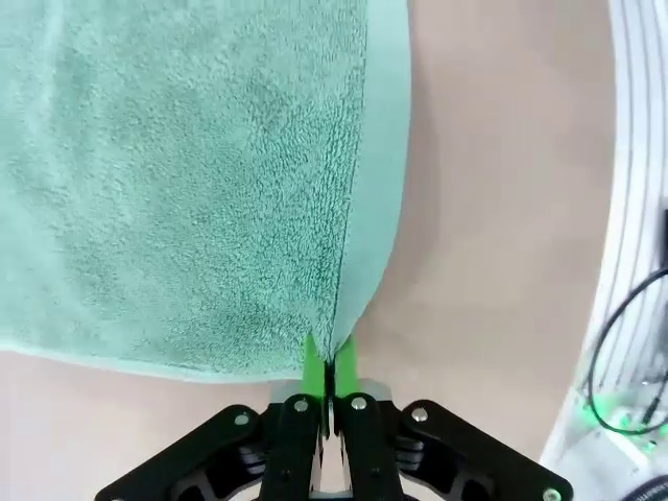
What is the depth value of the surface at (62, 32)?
About 5.2 in
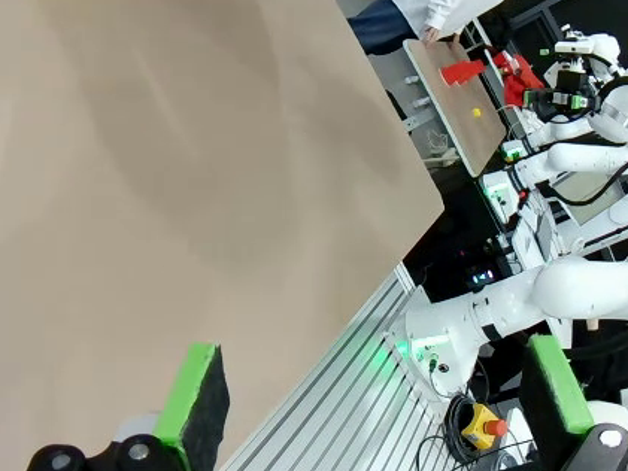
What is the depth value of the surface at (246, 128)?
About 27.3 in
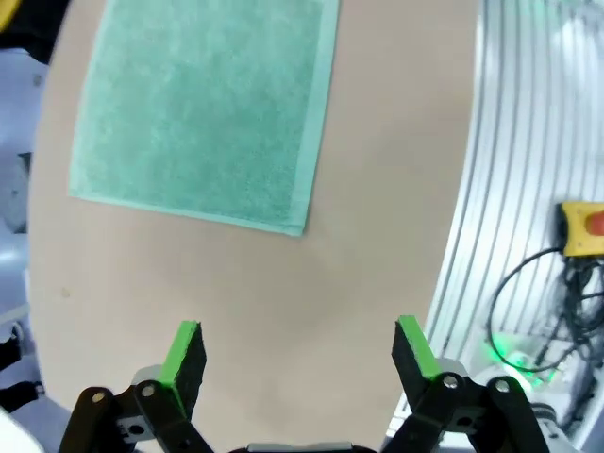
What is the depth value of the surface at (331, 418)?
About 15.2 in
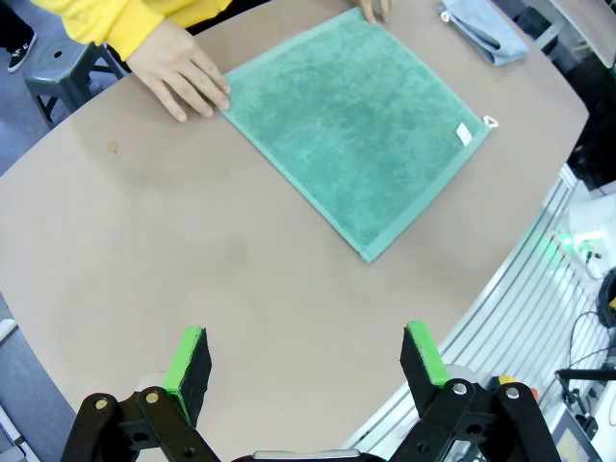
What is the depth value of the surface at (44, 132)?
About 46.4 in
